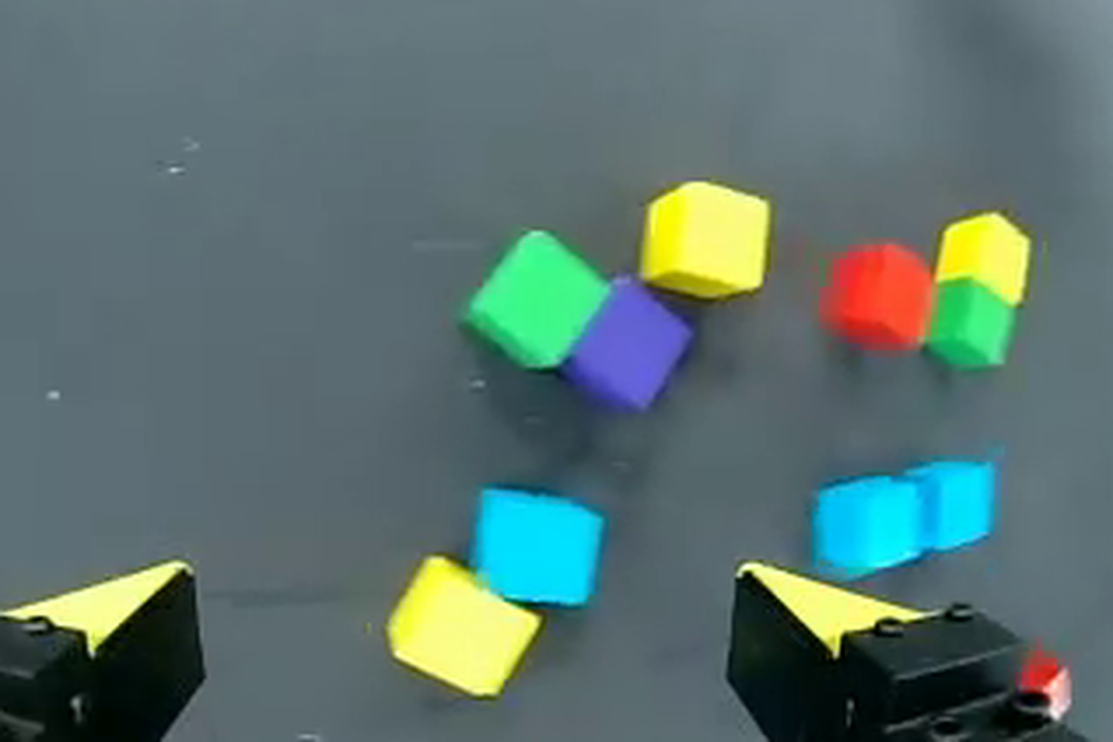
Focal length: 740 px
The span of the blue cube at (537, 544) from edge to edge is 39 millimeters.
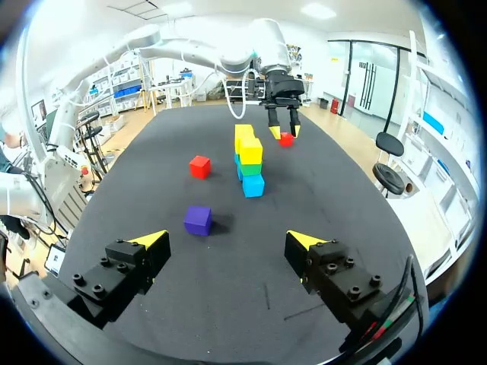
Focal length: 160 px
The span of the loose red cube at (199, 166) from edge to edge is 41 millimeters.
